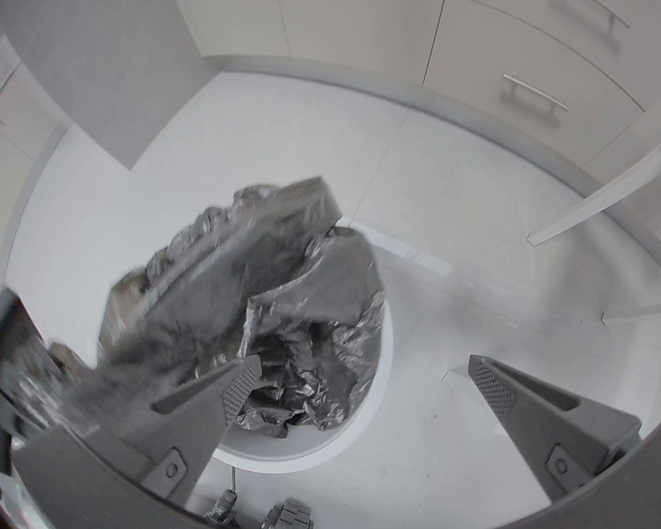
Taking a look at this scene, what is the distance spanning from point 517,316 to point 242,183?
2.281ft

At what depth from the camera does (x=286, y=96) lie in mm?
572

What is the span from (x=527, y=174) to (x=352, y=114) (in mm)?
521

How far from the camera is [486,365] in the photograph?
7.3 centimetres

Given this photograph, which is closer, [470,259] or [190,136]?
[470,259]

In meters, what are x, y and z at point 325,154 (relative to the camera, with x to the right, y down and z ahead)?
(-0.017, -0.265, 0.500)

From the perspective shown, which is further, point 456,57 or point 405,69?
point 405,69

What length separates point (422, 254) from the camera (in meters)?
0.418

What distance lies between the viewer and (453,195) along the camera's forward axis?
43.9 centimetres

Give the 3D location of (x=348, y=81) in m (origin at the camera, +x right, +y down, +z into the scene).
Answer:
(0.036, -0.544, 0.534)

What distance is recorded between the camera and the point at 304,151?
1.666ft

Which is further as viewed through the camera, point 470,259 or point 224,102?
point 224,102

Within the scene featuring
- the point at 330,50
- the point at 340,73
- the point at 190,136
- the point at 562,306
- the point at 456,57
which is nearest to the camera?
the point at 456,57

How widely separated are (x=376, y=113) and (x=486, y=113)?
0.295 m

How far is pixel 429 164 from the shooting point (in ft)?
1.523

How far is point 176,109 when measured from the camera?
24.18 inches

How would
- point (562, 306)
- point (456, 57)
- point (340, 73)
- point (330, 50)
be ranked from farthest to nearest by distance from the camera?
1. point (340, 73)
2. point (330, 50)
3. point (562, 306)
4. point (456, 57)

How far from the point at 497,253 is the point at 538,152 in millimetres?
343

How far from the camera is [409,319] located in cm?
39.2

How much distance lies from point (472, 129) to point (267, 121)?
585 millimetres

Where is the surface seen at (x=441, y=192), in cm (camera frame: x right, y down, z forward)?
(24.9, -16.4, 44.4)

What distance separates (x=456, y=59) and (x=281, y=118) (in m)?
0.468

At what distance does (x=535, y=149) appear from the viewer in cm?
39.2
